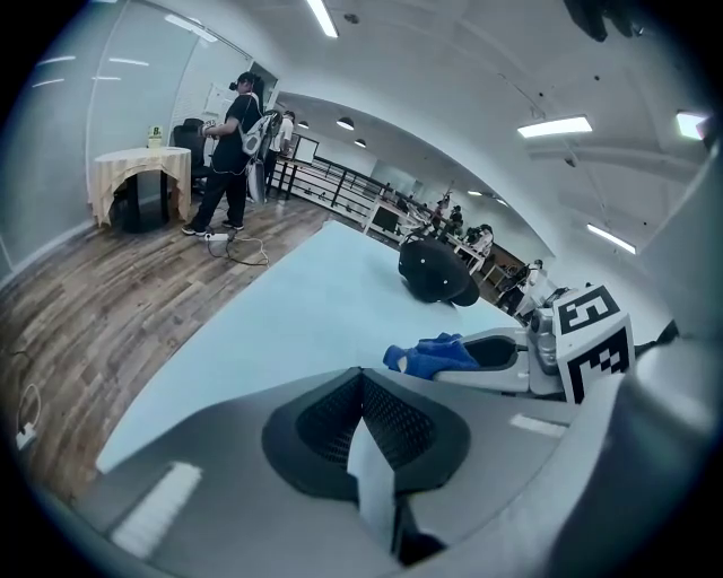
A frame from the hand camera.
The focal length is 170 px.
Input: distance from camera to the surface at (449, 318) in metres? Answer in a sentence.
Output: Its depth is about 0.43 metres.
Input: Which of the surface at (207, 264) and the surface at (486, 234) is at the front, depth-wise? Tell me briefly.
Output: Looks like the surface at (207, 264).
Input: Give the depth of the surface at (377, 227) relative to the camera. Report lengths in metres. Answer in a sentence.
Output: It's about 3.94 metres away.
